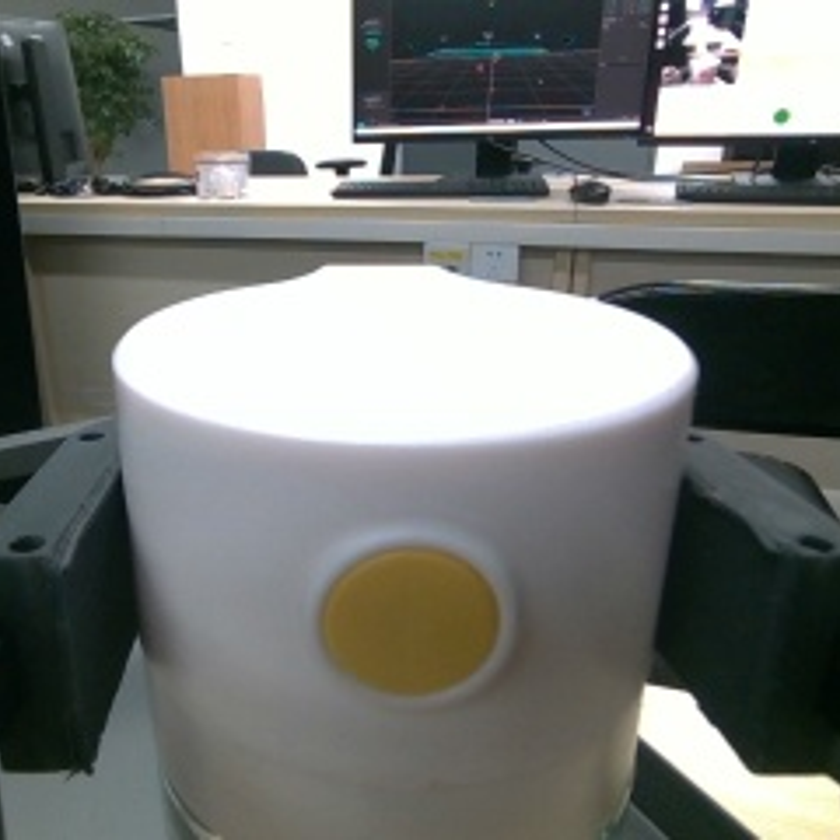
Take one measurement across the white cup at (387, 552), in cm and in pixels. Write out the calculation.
True size: about 5.3 cm
Endpoints: (138, 552), (663, 552)
Apparent size = 663 - 138 = 525 px
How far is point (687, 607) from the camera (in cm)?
8.5
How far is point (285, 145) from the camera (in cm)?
417.9
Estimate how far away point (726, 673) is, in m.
0.08
